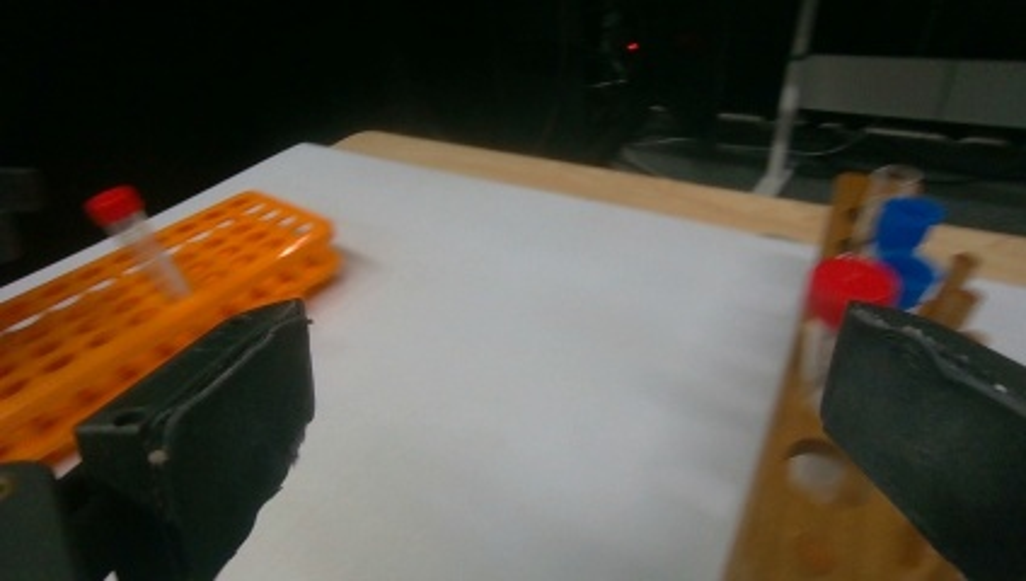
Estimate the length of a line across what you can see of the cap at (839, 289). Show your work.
Actual span ≈ 2.3 cm
Edges: (810, 301), (891, 270)
Span in pixels = √((891 − 810)² + (301 − 270)²) = 87 px
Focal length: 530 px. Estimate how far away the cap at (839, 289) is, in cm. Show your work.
Depth = focal length × actual span / span in pixels = 530 × 2.3 / 87 = 14.0 cm
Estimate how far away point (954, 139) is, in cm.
169.2
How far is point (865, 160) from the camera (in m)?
1.687
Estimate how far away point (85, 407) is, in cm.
29.2
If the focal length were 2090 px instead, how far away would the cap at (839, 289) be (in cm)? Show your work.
Depth = focal length × actual span / span in pixels = 2090 × 2.3 / 87 = 55.3 cm
